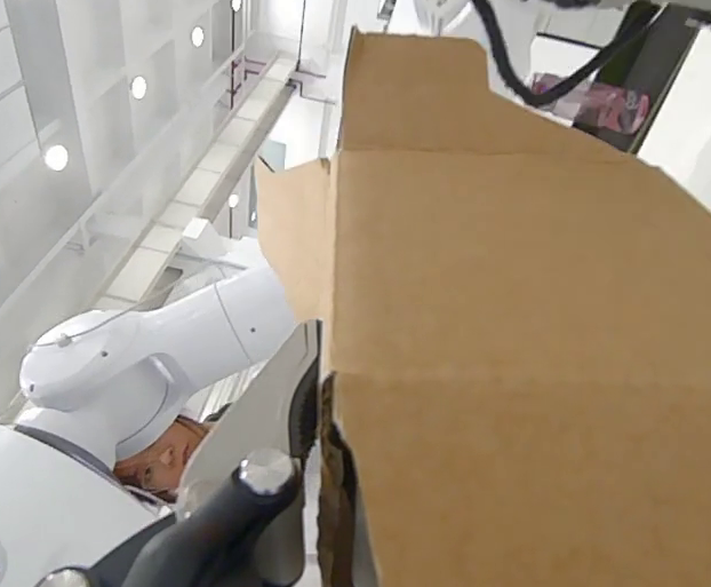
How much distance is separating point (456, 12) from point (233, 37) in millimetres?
7186

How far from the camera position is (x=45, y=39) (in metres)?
4.406

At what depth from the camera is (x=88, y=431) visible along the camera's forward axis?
0.472 m

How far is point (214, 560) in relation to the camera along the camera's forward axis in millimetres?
72

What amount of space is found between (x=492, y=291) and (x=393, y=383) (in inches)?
1.09

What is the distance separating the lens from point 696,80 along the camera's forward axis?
0.442 meters

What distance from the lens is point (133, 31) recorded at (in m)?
5.270

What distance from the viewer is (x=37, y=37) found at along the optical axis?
439.9 centimetres

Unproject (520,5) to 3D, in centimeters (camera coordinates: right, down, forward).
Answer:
(7.8, -13.9, 25.4)

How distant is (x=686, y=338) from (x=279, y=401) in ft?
0.225

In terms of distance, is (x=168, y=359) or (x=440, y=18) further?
(x=168, y=359)

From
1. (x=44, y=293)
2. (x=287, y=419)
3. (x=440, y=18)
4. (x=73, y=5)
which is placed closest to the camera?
(x=287, y=419)

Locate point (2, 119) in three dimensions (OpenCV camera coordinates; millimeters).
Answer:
(-2925, -1466, 4390)

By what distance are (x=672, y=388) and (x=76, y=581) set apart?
83 mm

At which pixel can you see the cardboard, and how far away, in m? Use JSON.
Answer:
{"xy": [605, 445], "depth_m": 0.064}

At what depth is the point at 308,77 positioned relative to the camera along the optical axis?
6.274 metres

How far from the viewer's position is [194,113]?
6.382 metres

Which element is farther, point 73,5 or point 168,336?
point 73,5
